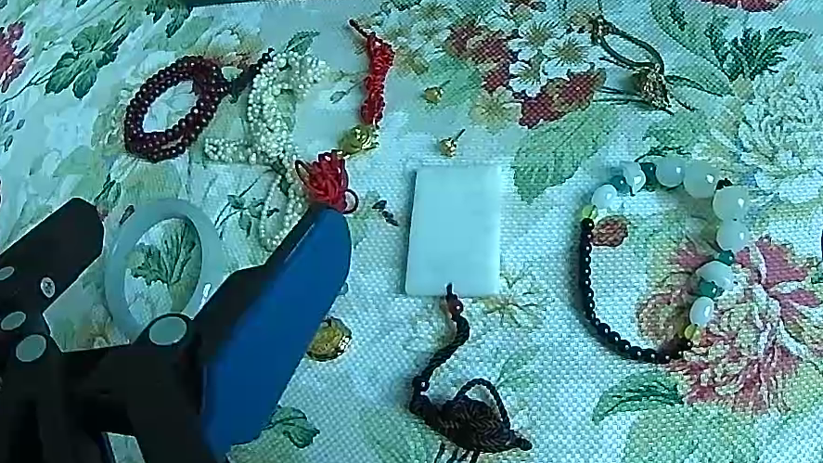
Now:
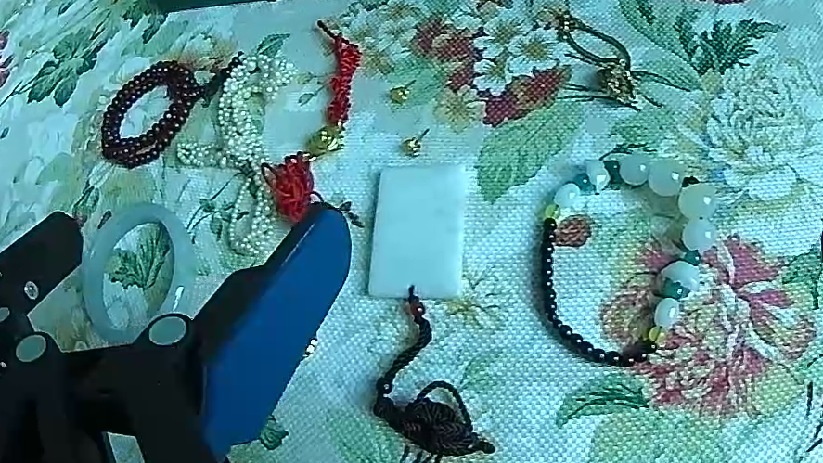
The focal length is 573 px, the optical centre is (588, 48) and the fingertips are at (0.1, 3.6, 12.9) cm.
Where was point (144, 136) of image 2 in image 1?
[169, 131]
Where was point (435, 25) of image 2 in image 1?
[469, 26]
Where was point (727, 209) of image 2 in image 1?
[758, 211]
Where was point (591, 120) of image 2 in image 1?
[626, 122]
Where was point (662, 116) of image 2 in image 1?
[694, 120]
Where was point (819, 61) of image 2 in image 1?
out of view
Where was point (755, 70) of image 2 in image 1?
[784, 77]
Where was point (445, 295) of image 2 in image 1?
[482, 293]
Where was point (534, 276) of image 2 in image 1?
[572, 275]
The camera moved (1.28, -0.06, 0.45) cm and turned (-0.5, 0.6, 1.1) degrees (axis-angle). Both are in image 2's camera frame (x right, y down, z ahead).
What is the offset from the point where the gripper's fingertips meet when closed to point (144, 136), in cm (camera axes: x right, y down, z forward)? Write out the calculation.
In image 1: (169, 131)
Lens distortion: too large to triangulate
Estimated depth ≈ 21.6 cm
Right of the camera ≈ -21.8 cm
Down from the camera ≈ 4.3 cm
From the fingertips = (right, down, depth) - fingertips = (-21.8, 4.3, 21.6) - (0.1, 3.6, 12.9) = (-21.9, 0.7, 8.7) cm
Would the fingertips close on that exact spot? no
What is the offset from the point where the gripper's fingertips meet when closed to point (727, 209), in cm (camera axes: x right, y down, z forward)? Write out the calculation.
In image 1: (758, 211)
Lens distortion: too large to triangulate
Estimated depth ≈ 20.7 cm
Right of the camera ≈ 5.3 cm
Down from the camera ≈ 6.1 cm
From the fingertips = (right, down, depth) - fingertips = (5.3, 6.1, 20.7) - (0.1, 3.6, 12.9) = (5.2, 2.5, 7.8) cm
Would the fingertips close on that exact spot? no
